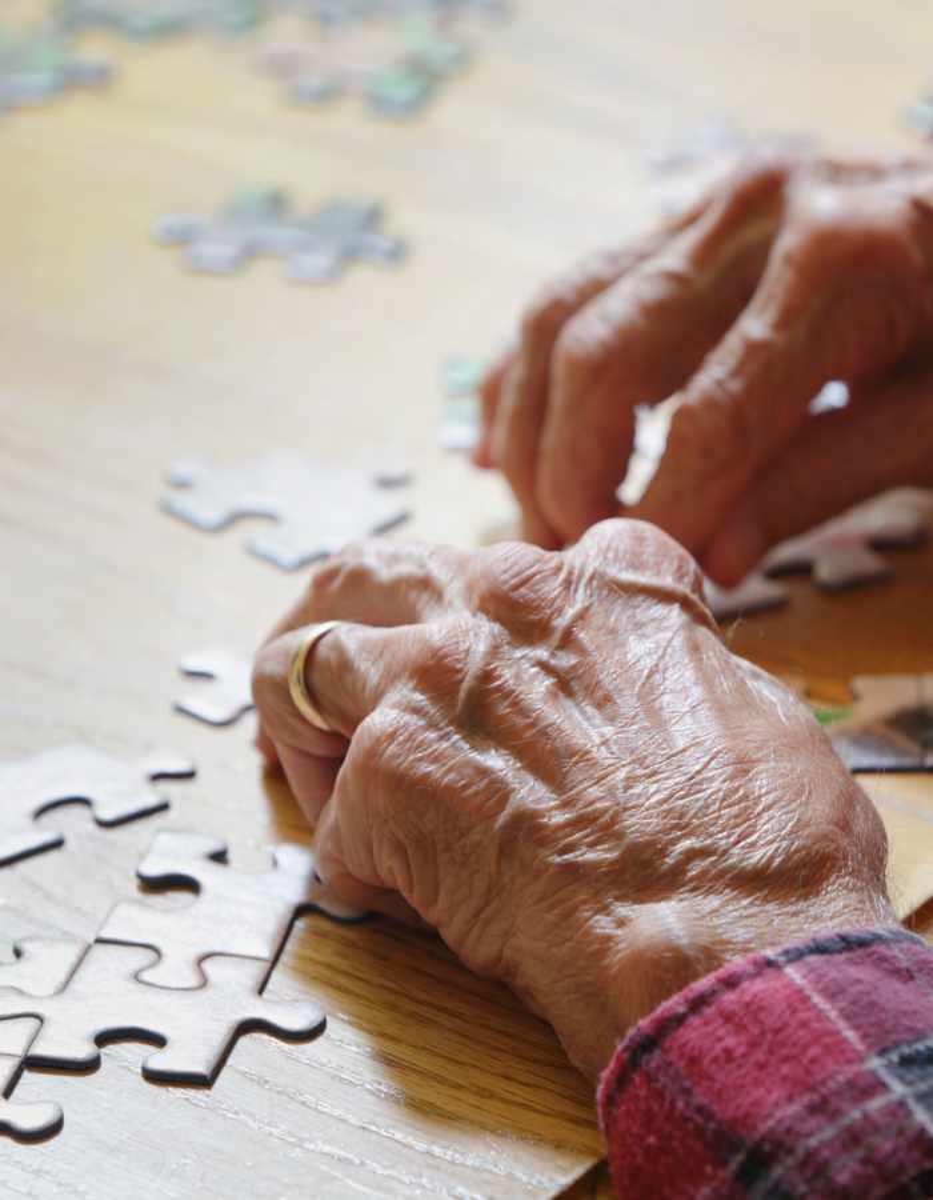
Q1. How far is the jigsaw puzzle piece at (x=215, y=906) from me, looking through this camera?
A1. 416 millimeters

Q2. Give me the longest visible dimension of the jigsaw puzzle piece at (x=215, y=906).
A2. 45 millimeters

